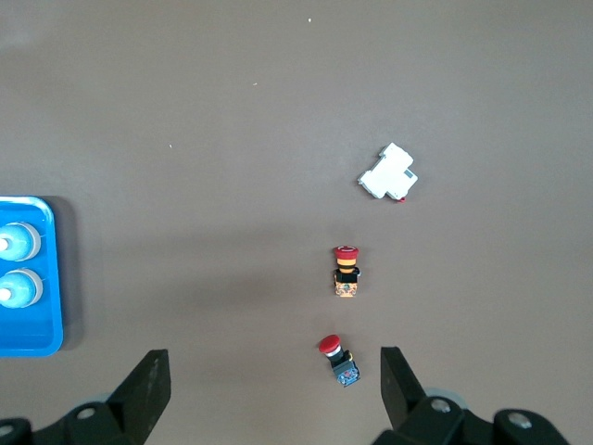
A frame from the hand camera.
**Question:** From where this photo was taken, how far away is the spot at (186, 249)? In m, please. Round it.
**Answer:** 0.59 meters

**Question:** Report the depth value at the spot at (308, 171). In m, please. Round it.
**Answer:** 0.57 meters

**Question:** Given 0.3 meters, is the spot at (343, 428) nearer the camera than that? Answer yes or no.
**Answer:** No

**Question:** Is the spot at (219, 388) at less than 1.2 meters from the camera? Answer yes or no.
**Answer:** Yes

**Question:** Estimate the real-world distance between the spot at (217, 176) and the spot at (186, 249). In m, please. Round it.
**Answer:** 0.13 meters

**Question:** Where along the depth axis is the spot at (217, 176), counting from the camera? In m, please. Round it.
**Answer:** 0.58 meters

